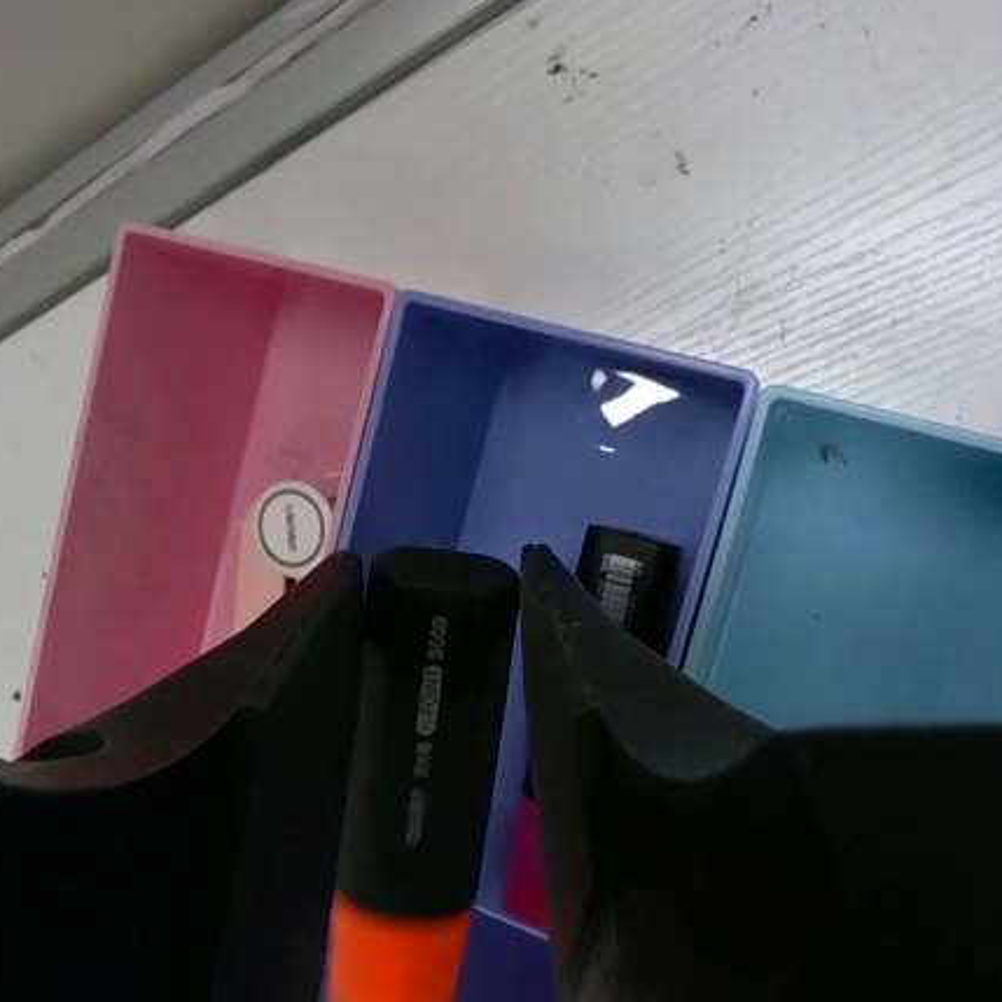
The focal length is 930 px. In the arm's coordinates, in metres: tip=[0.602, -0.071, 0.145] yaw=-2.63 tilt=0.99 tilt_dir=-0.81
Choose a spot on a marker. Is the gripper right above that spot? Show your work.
Marker: pixel (440, 606)
Spot straight below the gripper: (441, 567)
Offset right in the image ~ 0.004 m
Offset up in the image ~ -0.005 m
Image right, in the arm's axes = (cos(yaw), sin(yaw)) = (cos(-2.63), sin(-2.63)) = (-0.872, -0.490)
Image up, in the arm's axes = (-sin(yaw), cos(yaw)) = (0.490, -0.872)
Move = offset right * image right + offset up * image up = 0.004 * (-0.872, -0.490) + (-0.005) * (0.490, -0.872) = (-0.006, 0.002) m
Target = tip + move = (0.602, -0.071) + (-0.006, 0.002) = (0.596, -0.069) m
Distance to move = sqrt((-0.006)**2 + 0.002**2) = 0.006 m
Lined up (within 0.02 m)? 0.006 < 0.02, so yes
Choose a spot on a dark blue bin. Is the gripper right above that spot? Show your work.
Dark blue bin: pixel (519, 430)
Spot straight below the gripper: (441, 567)
Offset right in the image ~ -0.018 m, after correcting for the viewing angle (in raw pixels, the point is right of the landing spot)
Offset up in the image ~ 0.031 m
Image right, in the arm's axes = (cos(yaw), sin(yaw)) = (cos(-2.63), sin(-2.63)) = (-0.872, -0.490)
Image up, in the arm's axes = (-sin(yaw), cos(yaw)) = (0.490, -0.872)
Move = offset right * image right + offset up * image up = -0.018 * (-0.872, -0.490) + 0.031 * (0.490, -0.872) = (0.031, -0.018) m
Target = tip + move = (0.602, -0.071) + (0.031, -0.018) = (0.633, -0.089) m
Distance to move = sqrt(0.031**2 + (-0.018)**2) = 0.036 m
Lined up (within 0.02 m)? 0.036 >= 0.02, so no
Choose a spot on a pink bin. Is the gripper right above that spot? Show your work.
Pink bin: pixel (232, 372)
Spot straight below the gripper: (441, 567)
Offset right in the image ~ -0.098 m
Offset up in the image ~ 0.050 m
Image right, in the arm's axes = (cos(yaw), sin(yaw)) = (cos(-2.63), sin(-2.63)) = (-0.872, -0.490)
Image up, in the arm's axes = (-sin(yaw), cos(yaw)) = (0.490, -0.872)
Move = offset right * image right + offset up * image up = -0.098 * (-0.872, -0.490) + 0.050 * (0.490, -0.872) = (0.110, 0.004) m
Target = tip + move = (0.602, -0.071) + (0.110, 0.004) = (0.712, -0.067) m
Distance to move = sqrt(0.110**2 + 0.004**2) = 0.110 m
Lined up (within 0.02 m)? 0.110 >= 0.02, so no
